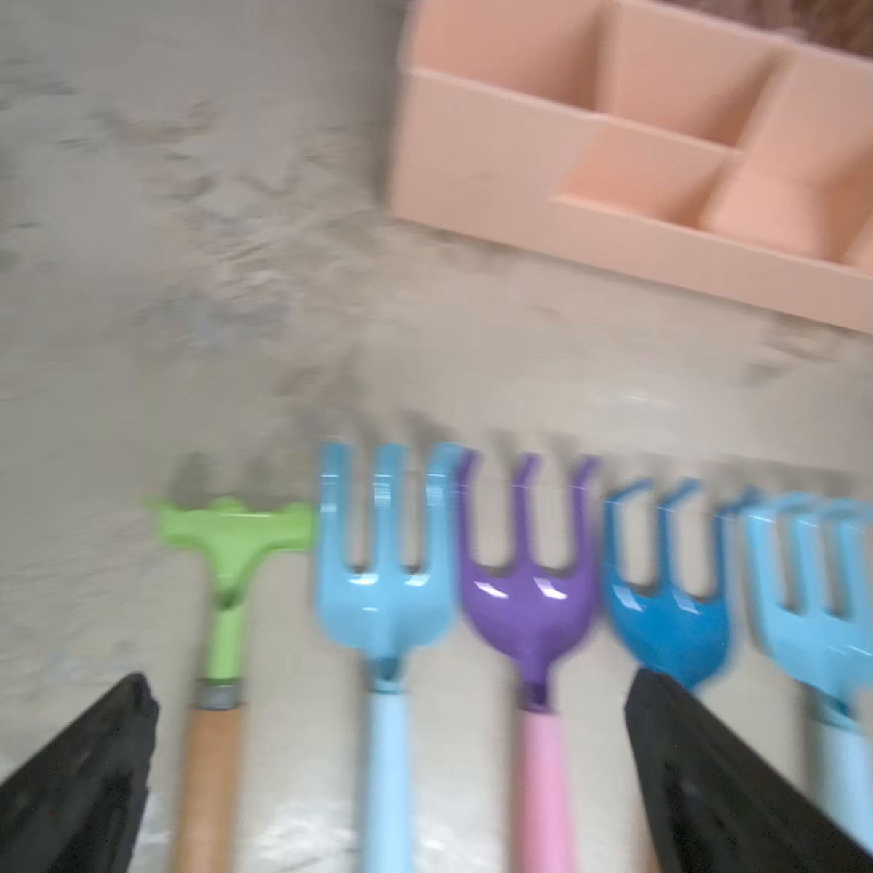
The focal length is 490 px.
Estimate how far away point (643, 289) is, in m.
0.288
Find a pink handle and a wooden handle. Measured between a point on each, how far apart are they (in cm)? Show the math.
Pink handle: pixel (548, 847), depth ≈ 19.9 cm
Wooden handle: pixel (214, 732), depth ≈ 19.4 cm
Offset in the image plane ≈ 14.3 cm
Depth offset = 19.9 − 19.4 = 0.5 cm
Straight-line distance = √(offset in the image plane² + depth offset²) = √(14.3² + 0.5²) = 14.3 cm
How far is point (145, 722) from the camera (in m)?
0.092
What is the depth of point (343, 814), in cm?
20.9
